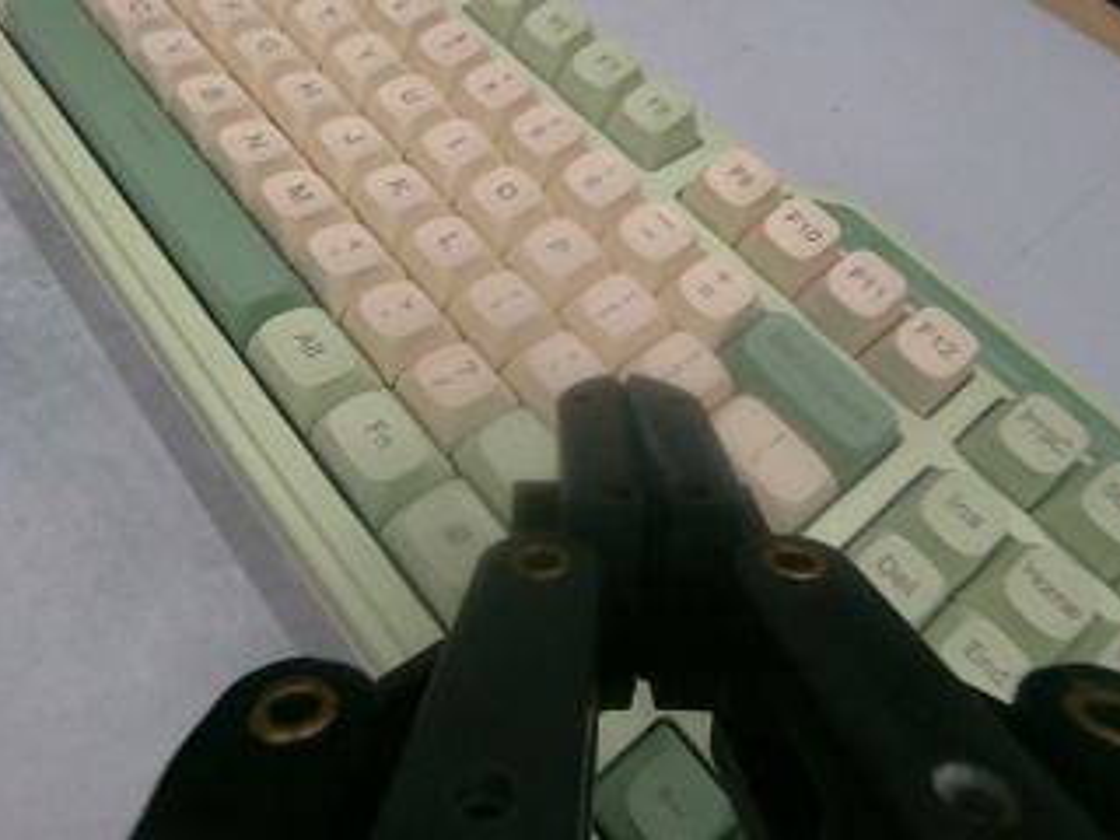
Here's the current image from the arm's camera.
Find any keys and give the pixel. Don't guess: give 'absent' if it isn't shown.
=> (519, 316)
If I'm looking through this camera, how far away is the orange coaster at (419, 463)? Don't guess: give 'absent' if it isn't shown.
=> absent
